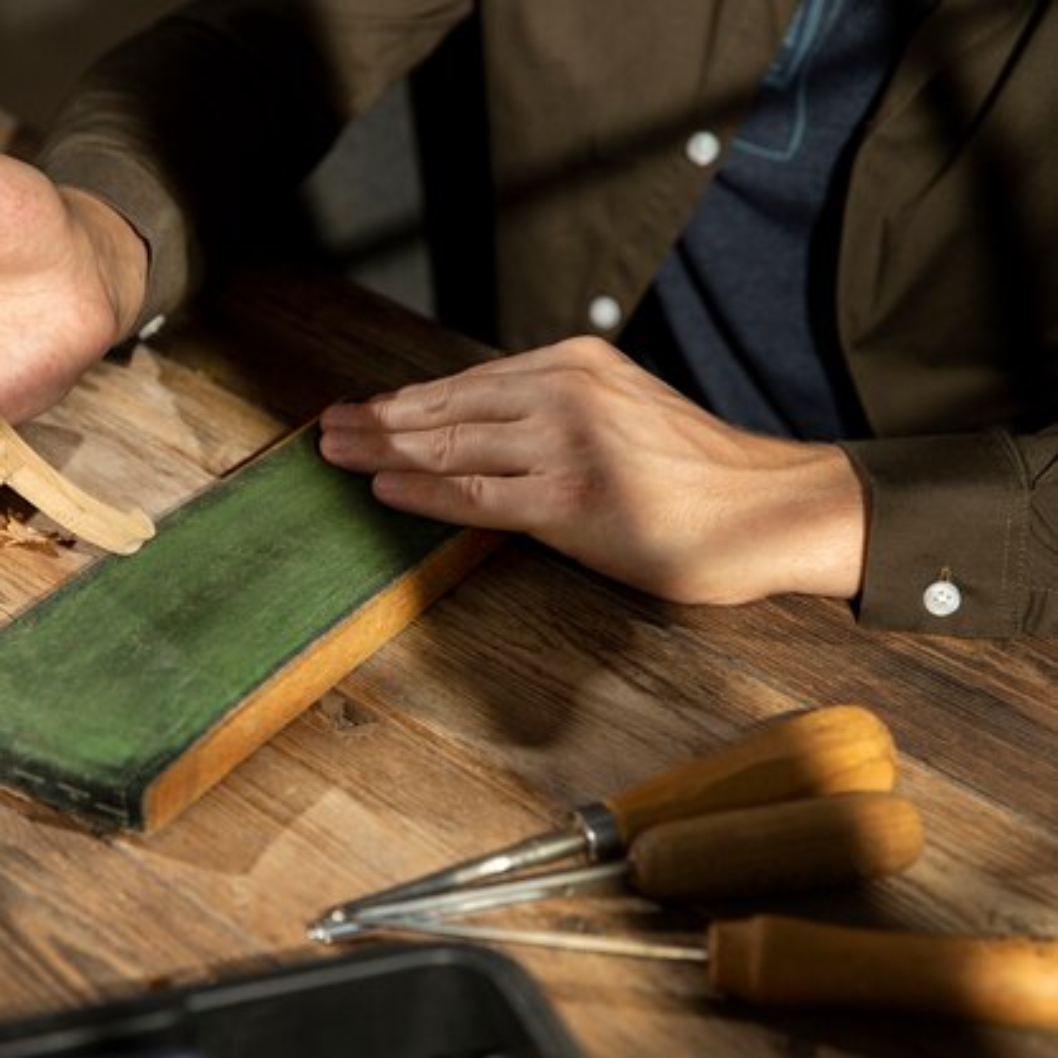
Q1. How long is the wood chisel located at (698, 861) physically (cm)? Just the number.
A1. 18.9

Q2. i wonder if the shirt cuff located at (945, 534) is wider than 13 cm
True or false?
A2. false

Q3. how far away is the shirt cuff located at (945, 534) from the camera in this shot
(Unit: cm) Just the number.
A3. 93.4

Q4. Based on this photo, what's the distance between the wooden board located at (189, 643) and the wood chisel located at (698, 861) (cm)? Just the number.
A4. 18.8

